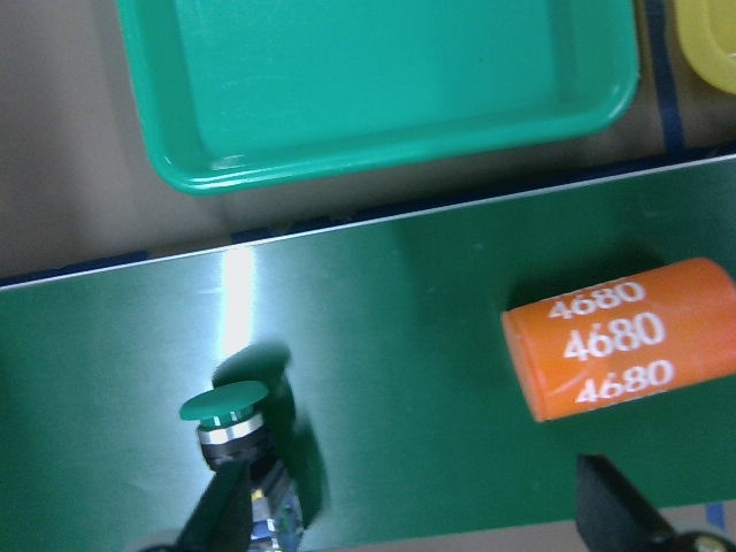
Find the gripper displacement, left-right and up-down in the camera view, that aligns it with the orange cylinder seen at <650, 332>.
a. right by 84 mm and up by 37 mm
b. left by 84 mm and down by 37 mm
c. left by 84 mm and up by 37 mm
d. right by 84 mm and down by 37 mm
a. right by 84 mm and up by 37 mm
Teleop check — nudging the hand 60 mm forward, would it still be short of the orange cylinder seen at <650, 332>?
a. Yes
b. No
b. No
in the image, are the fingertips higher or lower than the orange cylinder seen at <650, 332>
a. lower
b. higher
a. lower
